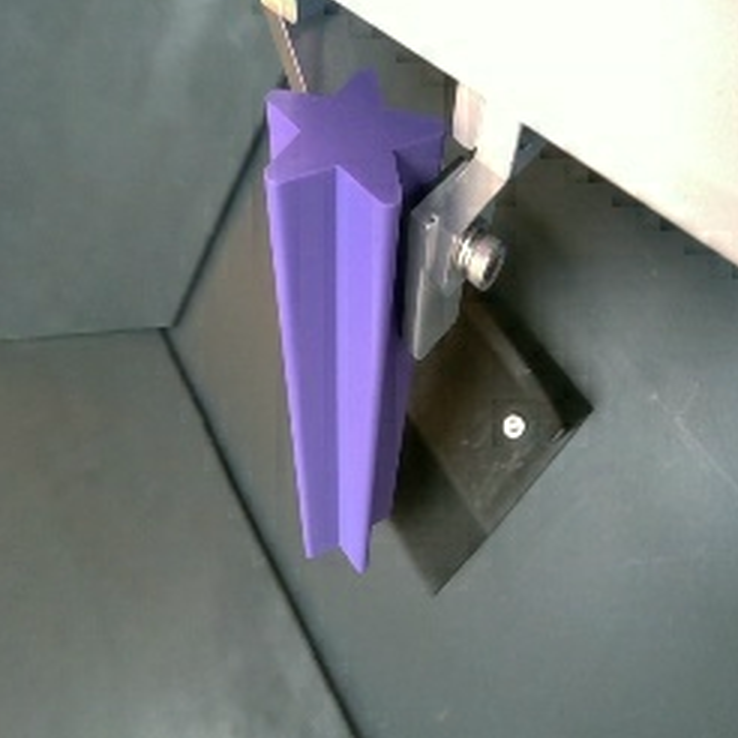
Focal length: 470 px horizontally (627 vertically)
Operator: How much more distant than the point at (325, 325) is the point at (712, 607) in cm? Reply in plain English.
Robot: From the viewpoint, the point at (712, 607) is farther than the point at (325, 325) by approximately 8.4 centimeters.
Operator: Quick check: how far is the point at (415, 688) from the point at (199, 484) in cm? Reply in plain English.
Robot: The distance of the point at (415, 688) from the point at (199, 484) is about 20.4 centimeters.
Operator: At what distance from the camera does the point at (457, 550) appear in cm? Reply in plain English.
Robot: The image puts the point at (457, 550) at a depth of 25.7 centimeters.
